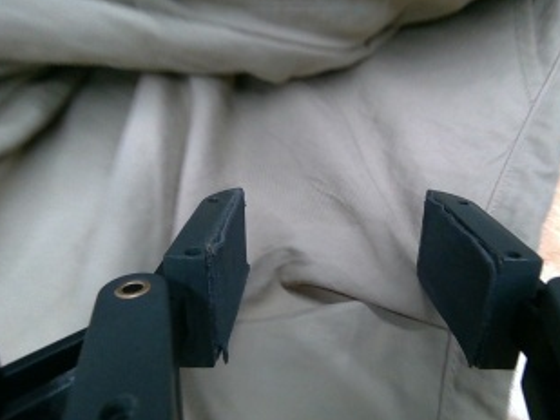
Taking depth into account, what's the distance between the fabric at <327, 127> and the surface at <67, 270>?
Around 8.4 cm
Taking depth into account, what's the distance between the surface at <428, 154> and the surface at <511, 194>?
Around 2.5 cm
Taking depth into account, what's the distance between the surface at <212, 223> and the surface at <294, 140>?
Around 5.5 cm
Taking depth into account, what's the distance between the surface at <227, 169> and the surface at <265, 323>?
Around 4.9 cm
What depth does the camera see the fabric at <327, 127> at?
Around 12.6 cm
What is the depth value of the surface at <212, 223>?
Around 7.9 cm
